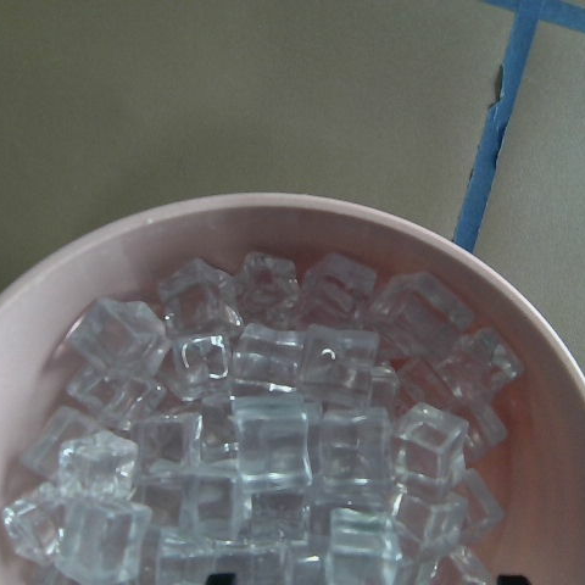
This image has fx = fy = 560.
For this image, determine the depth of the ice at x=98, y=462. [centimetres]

18.6 centimetres

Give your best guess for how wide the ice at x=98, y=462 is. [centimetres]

2.4 centimetres

